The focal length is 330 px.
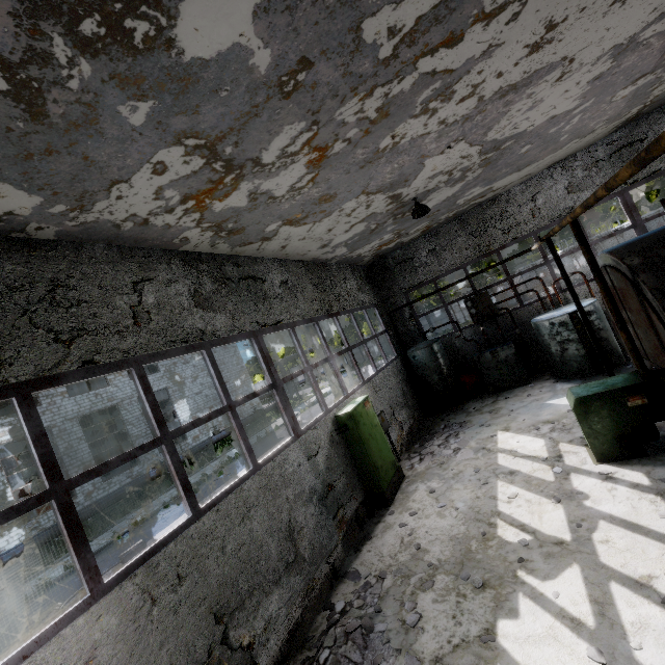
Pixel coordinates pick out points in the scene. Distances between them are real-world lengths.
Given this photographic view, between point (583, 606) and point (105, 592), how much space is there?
5.54 metres

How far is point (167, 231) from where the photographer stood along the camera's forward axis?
5457 millimetres

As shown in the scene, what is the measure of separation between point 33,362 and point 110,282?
1.56 meters

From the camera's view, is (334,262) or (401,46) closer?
(401,46)

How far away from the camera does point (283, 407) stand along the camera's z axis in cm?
703

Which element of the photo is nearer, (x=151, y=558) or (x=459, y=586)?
(x=151, y=558)

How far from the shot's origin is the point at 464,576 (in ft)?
16.9

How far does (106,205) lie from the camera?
4.27m

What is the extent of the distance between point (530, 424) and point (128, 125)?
1052 centimetres

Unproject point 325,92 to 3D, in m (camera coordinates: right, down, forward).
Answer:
(-0.08, -2.86, 3.97)

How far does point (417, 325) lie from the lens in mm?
14648

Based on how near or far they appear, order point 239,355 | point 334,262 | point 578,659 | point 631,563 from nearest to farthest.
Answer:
point 578,659 < point 631,563 < point 334,262 < point 239,355

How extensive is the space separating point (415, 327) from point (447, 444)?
5882 millimetres

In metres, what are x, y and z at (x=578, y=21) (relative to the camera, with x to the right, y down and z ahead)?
(3.43, -4.35, 4.64)

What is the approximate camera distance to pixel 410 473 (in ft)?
30.5

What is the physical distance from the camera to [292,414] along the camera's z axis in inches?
284

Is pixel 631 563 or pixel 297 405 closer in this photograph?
pixel 631 563

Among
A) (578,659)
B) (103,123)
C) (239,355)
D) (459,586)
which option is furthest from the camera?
(239,355)

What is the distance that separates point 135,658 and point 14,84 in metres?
5.51

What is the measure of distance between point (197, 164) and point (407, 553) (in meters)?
7.28

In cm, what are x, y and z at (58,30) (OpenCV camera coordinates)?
(-194, -214, 235)

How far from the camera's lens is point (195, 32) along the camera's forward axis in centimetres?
274

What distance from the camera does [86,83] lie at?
2.77m
